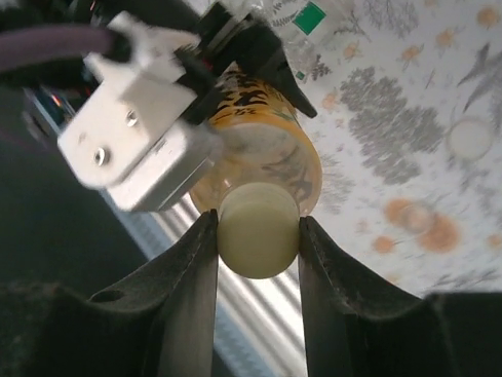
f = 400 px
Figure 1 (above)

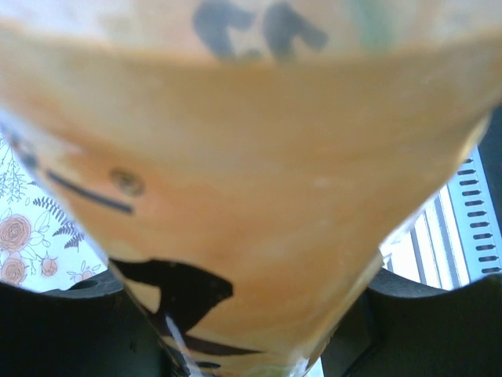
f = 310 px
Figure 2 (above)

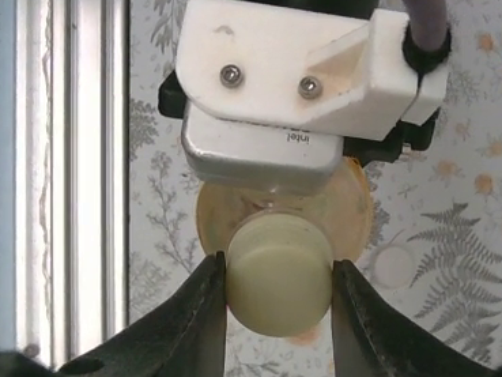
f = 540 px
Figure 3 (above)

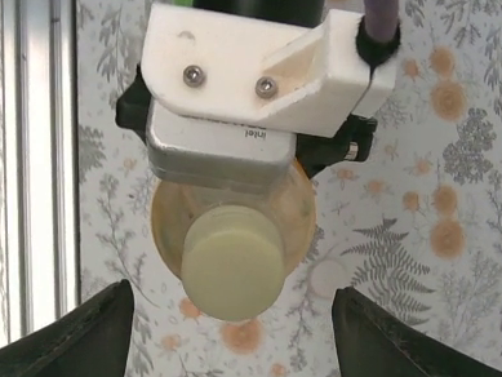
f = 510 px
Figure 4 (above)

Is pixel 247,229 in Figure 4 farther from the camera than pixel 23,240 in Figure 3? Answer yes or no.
No.
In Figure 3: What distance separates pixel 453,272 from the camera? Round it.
0.50 meters.
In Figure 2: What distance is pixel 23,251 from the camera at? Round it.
0.33 meters.
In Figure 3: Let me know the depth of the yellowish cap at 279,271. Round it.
0.14 meters.
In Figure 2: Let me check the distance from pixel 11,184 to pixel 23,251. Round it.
0.08 meters.
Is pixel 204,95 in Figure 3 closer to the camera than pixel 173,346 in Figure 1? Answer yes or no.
No.
